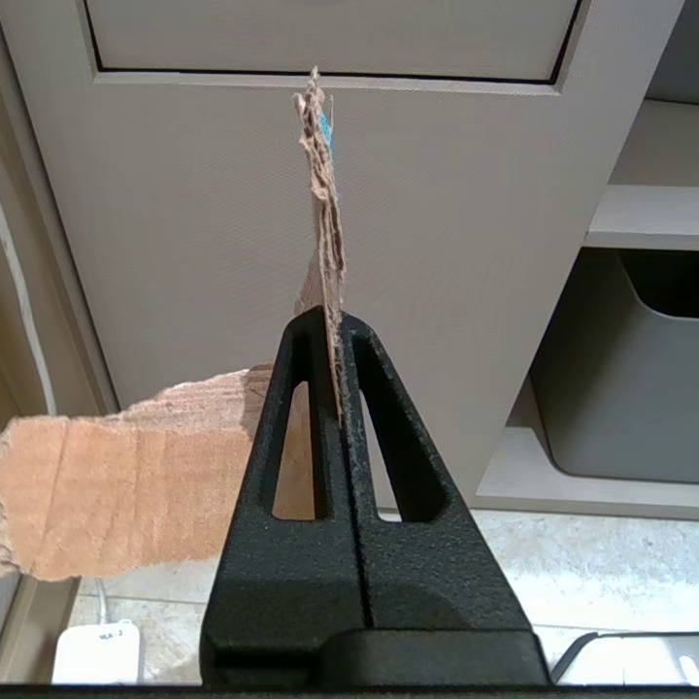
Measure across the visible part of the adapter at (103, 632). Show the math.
True span ≈ 8.1 cm
Endpoints: (63, 632), (140, 632)
Apparent span = 140 - 63 = 77 px
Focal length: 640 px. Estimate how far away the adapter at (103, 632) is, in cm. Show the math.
Distance = focal length · true span / apparent span = 640 · 8.1 / 77 = 67.3 cm
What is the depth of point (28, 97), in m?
0.426
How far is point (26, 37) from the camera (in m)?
0.396
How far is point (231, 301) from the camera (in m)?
0.559
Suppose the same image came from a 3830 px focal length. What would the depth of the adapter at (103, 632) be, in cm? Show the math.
Distance = focal length · true span / apparent span = 3830 · 8.1 / 77 = 402.9 cm
